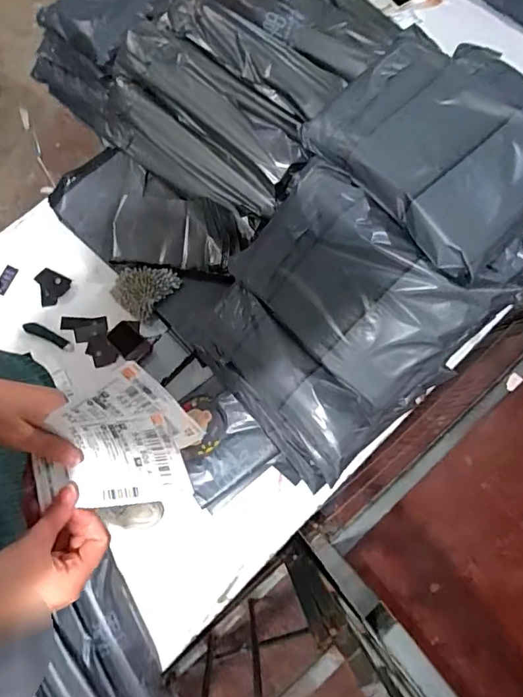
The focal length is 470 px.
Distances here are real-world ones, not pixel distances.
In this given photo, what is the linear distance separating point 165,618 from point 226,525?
258 millimetres

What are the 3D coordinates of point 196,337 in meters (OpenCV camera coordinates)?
(-0.171, -0.032, 1.239)

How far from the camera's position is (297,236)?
2.929 ft

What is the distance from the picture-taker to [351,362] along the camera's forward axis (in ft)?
3.006

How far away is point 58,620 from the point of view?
3.687 feet

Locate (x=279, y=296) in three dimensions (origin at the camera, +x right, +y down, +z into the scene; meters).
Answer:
(0.036, -0.107, 0.945)

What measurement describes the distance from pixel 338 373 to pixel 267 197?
21.27 inches

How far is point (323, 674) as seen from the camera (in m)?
0.955

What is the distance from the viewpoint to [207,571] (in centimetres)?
122.5

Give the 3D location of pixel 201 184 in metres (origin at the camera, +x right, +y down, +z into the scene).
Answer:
(-0.167, -0.457, 1.280)

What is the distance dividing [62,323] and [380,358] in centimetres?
89.2

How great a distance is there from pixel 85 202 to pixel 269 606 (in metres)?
1.416

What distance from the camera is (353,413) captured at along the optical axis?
3.118ft

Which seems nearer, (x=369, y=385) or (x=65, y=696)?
(x=369, y=385)

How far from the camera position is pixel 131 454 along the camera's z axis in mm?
375

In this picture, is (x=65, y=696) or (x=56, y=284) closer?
(x=65, y=696)

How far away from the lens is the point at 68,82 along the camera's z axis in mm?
1720

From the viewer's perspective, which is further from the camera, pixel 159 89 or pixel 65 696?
pixel 159 89

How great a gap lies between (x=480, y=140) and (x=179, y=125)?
771 millimetres

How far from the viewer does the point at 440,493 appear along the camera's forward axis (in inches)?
68.58

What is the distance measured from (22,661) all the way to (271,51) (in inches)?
62.21

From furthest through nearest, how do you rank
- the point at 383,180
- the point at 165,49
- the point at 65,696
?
the point at 165,49, the point at 65,696, the point at 383,180

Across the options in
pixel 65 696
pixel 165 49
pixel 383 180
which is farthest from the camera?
pixel 165 49
